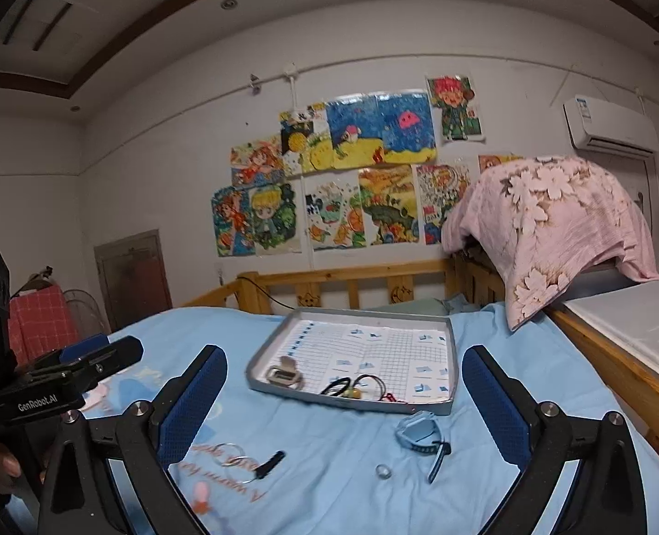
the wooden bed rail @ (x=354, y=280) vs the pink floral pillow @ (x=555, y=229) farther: wooden bed rail
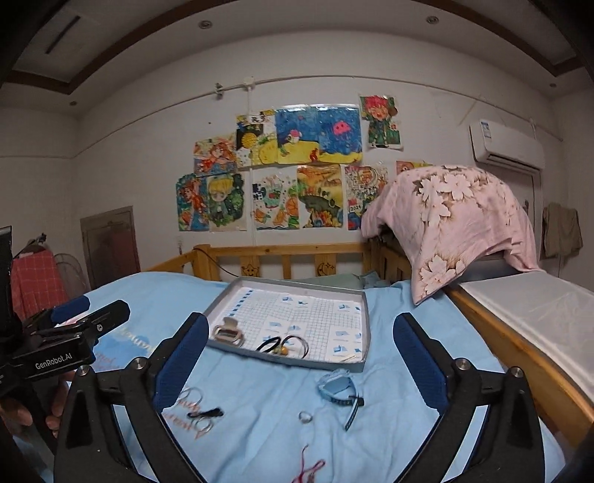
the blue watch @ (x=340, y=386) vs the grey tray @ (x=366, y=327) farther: grey tray
